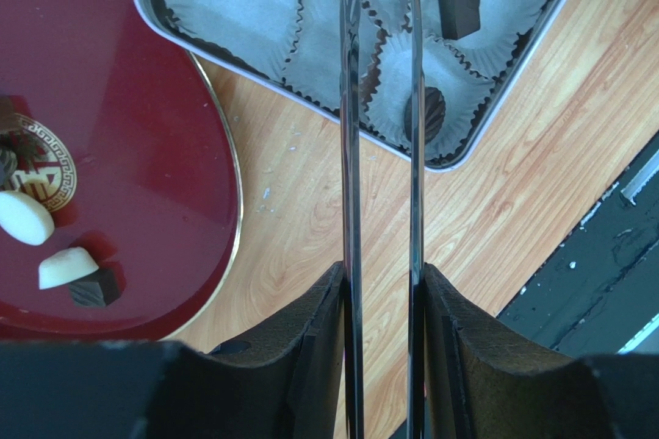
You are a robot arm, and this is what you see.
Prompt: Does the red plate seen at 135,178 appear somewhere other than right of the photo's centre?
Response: yes

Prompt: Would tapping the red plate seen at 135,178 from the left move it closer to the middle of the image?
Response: yes

